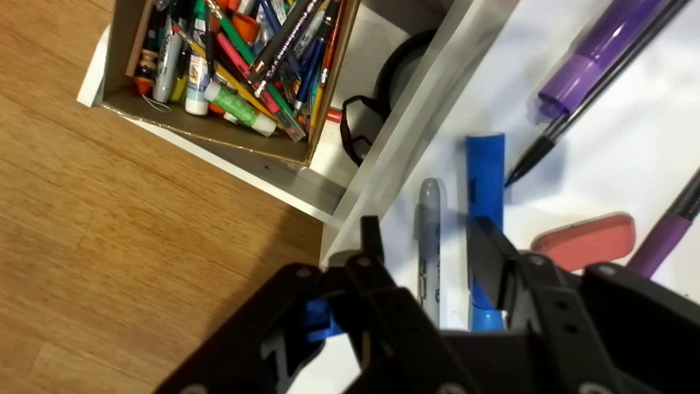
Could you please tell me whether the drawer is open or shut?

The drawer is open.

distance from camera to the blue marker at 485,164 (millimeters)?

roughly 189 millimeters

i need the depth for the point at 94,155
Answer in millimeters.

roughly 929 millimeters

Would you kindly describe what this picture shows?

A black gripper is held over a white surface with markers, pens and a pinkish-red eraser, beside an open drawer containing a cardboard box full of colorful pens and pencils, with a wooden floor to the left.

